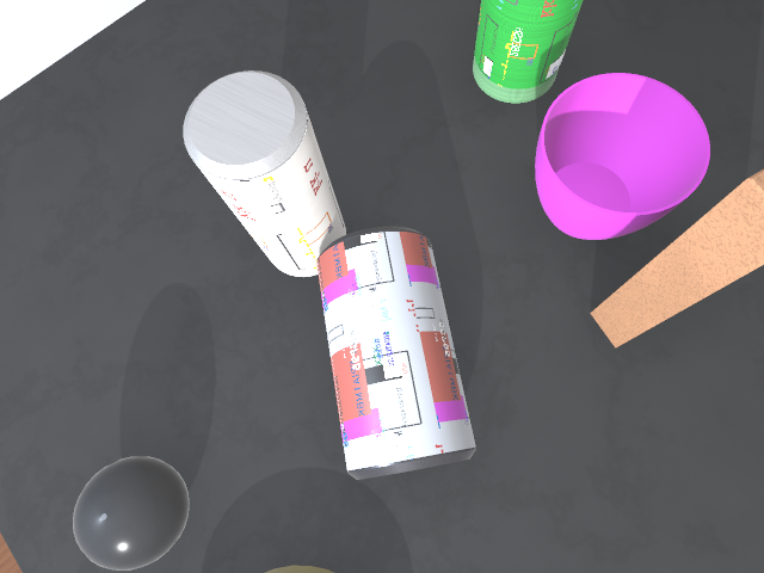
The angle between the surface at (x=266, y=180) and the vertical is 0°.
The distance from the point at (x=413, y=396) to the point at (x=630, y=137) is 0.210 metres.
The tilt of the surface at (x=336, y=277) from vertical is 49°.
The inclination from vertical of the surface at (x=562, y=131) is 13°.
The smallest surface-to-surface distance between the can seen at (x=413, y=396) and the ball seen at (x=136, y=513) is 0.087 metres.
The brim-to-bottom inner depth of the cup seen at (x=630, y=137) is 0.067 metres.
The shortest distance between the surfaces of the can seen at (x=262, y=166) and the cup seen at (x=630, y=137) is 0.112 metres.
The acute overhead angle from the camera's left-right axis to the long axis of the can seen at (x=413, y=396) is 80°.
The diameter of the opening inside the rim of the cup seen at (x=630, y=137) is 0.082 metres.
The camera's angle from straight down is 18°.
